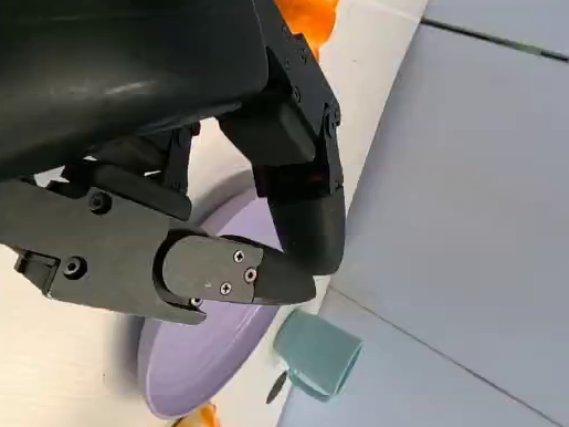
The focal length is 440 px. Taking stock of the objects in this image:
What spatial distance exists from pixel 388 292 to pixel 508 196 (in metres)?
0.205

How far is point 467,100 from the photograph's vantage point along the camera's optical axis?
50.6cm

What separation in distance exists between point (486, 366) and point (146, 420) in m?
0.417

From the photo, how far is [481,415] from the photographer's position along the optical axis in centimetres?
56.9

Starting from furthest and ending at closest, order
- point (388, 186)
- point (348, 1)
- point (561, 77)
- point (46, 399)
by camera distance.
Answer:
point (388, 186) → point (561, 77) → point (348, 1) → point (46, 399)

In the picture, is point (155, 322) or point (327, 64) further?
point (327, 64)

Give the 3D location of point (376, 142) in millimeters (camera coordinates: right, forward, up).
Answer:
(121, 579, 95)

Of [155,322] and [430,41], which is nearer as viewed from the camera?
[155,322]

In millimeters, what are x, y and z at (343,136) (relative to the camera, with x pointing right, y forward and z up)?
(62, 465, 82)

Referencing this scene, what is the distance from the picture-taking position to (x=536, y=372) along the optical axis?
20.51 inches

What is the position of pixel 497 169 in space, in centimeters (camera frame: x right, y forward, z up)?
(24.5, 50.3, 5.1)

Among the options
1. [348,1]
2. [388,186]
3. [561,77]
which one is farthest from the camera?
[388,186]

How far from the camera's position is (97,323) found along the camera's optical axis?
25.6 cm

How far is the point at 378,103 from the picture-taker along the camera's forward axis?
1.714 feet

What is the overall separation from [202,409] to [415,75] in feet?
1.458

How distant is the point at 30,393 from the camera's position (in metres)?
0.230

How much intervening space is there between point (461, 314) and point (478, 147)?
0.212m

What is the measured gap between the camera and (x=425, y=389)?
0.607 m

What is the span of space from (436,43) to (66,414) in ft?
1.698

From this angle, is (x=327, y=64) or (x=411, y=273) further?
(x=411, y=273)

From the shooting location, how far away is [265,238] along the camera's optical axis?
1.243 feet

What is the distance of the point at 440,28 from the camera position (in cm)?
51.7

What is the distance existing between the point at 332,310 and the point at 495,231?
0.268 metres
